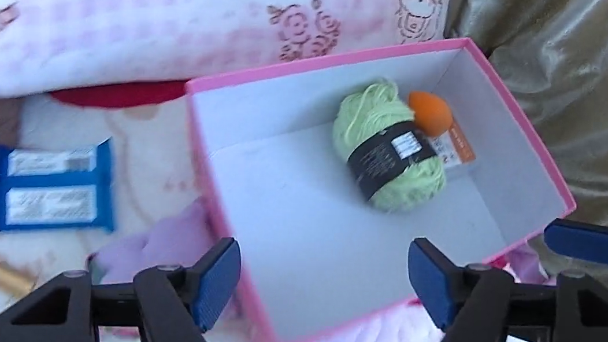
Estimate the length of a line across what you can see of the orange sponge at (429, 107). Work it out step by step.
Real size ≈ 4.6 cm
Edge pixels: (423, 91), (440, 134)
Size in pixels = √((440 − 423)² + (134 − 91)²) = 46 px
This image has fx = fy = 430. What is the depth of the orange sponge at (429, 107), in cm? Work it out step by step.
Depth = focal length × real size ÷ size in pixels = 430 × 4.6 ÷ 46 = 43.0 cm
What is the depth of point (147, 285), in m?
0.090
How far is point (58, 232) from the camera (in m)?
0.328
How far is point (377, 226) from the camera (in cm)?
40.3
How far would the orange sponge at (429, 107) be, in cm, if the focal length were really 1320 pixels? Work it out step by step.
Depth = focal length × real size ÷ size in pixels = 1320 × 4.6 ÷ 46 = 132.0 cm
